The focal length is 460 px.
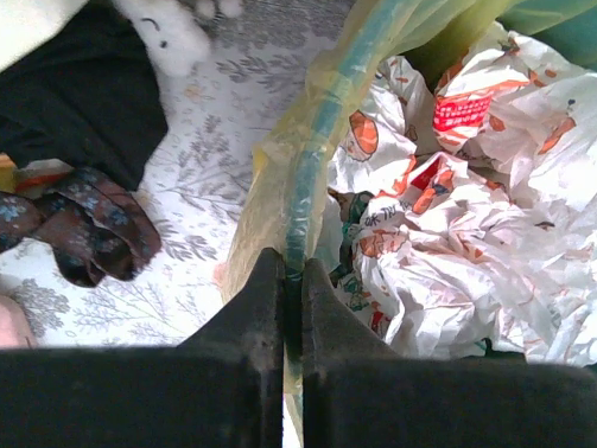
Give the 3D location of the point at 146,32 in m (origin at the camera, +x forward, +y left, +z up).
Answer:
(0.378, 0.126, 0.159)

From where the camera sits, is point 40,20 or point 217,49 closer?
point 40,20

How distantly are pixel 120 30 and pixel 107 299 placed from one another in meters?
0.237

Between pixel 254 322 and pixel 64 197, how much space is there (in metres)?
0.347

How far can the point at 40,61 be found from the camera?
1.092ft

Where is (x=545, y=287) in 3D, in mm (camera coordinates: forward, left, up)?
(230, -124, -32)

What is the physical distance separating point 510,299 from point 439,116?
0.097m

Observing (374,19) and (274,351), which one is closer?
(274,351)

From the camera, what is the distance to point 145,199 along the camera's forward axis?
432 mm

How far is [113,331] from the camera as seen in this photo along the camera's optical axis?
431mm

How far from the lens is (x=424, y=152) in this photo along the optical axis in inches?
9.43

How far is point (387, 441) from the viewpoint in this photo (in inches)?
1.23

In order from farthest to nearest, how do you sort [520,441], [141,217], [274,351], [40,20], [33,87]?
1. [141,217]
2. [33,87]
3. [40,20]
4. [274,351]
5. [520,441]

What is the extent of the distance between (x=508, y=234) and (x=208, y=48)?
1.016 feet

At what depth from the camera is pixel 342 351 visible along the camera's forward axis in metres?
0.077

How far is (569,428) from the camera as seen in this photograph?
1.25 inches

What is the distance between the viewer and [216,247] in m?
0.445
